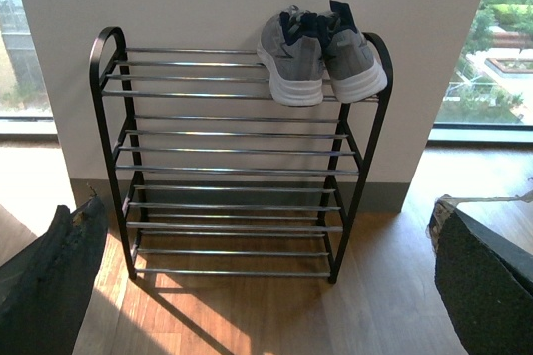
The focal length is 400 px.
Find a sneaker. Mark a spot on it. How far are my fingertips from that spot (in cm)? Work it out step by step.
Where the fingertips would meet: at (264, 211), depth ≈ 10.2 cm
Sneaker: at (287, 49), depth ≈ 55.7 cm
Forward = object depth - fingertip depth = 55.7 - 10.2 = 45.5 cm
Right of the fingertips ≈ 7.3 cm
Down from the fingertips ≈ -13.0 cm
Total distance = √(forward² + right² + down²) = √(45.5² + 7.3² + (-13.0)²) = 47.9 cm
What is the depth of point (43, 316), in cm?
7.3
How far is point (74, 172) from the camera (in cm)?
92.0
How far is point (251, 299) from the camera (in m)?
0.867
